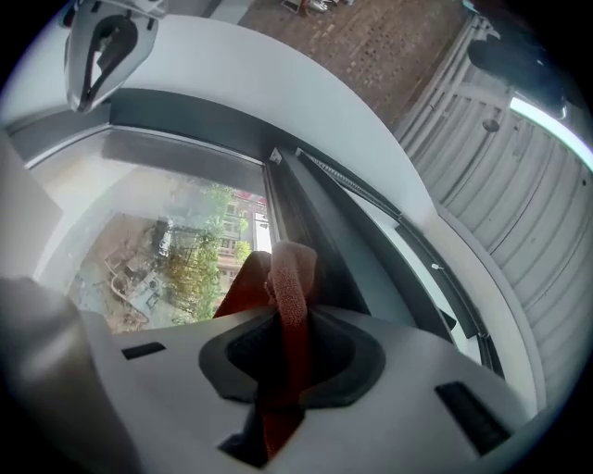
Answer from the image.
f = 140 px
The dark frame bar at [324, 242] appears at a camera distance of 14cm.
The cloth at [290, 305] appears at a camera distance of 9cm.
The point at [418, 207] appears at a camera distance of 89cm.
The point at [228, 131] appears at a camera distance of 34cm.
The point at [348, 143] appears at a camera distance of 49cm.
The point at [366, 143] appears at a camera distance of 50cm.
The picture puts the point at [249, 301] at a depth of 11cm.
